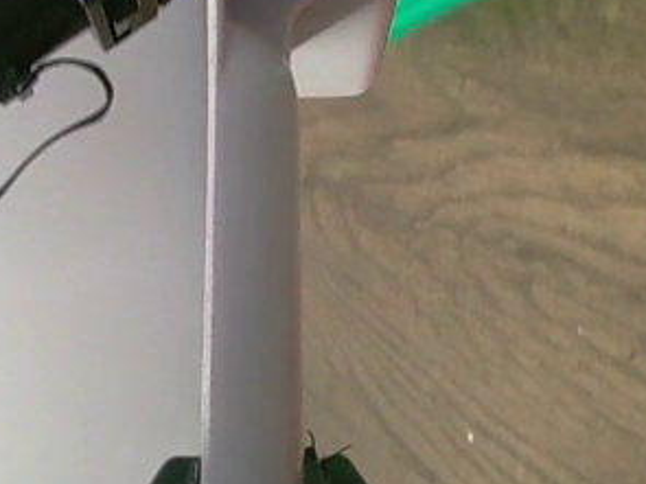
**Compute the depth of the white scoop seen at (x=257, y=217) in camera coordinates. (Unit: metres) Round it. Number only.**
0.08

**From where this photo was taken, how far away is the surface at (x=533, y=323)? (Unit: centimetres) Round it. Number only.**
29

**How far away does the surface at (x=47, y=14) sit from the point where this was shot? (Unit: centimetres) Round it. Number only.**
29

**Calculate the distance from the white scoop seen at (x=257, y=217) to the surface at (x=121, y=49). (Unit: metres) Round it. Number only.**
0.63

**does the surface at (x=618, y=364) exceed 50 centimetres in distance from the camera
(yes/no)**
No

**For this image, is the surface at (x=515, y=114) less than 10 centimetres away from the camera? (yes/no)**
No

